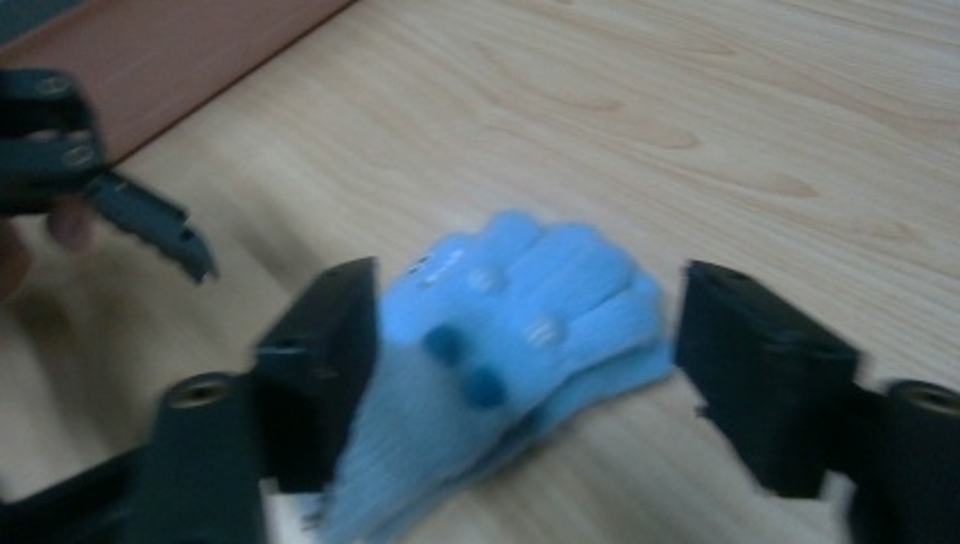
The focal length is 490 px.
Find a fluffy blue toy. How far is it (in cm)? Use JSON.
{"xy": [521, 334], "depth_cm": 16.2}
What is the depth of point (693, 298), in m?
0.09
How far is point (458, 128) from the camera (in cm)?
24.8
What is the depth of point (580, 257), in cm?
17.5
